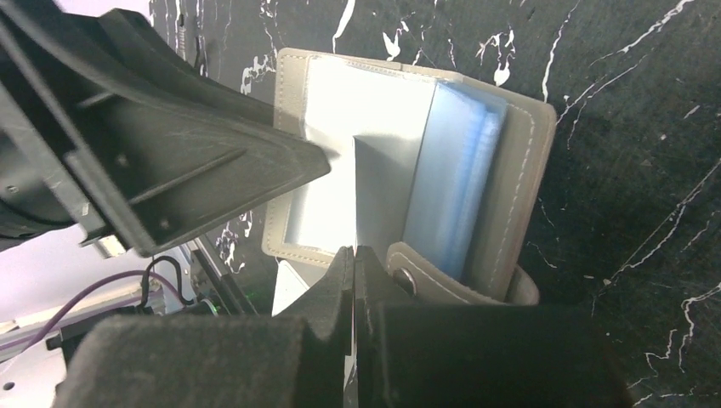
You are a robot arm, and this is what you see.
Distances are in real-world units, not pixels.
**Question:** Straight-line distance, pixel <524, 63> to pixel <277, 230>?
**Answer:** It's about 13.3 centimetres.

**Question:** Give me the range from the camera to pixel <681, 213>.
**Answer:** Somewhere near 10.3 centimetres.

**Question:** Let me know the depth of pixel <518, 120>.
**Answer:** Roughly 11.8 centimetres.

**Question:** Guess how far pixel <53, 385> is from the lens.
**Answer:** About 30.1 centimetres from the camera.

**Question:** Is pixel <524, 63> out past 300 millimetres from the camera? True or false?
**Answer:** False.

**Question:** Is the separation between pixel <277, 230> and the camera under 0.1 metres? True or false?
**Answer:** False.

